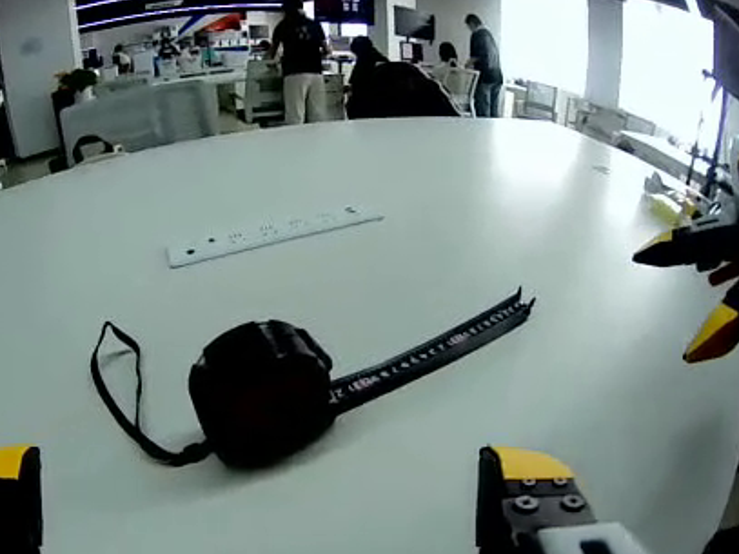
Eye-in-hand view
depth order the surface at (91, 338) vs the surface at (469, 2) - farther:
The surface at (469, 2).
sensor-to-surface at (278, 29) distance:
2.539 m.
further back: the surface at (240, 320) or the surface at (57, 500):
The surface at (240, 320).
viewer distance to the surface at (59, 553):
0.127 m.
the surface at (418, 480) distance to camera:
0.224 m.
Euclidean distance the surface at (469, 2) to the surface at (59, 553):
7.509 m.
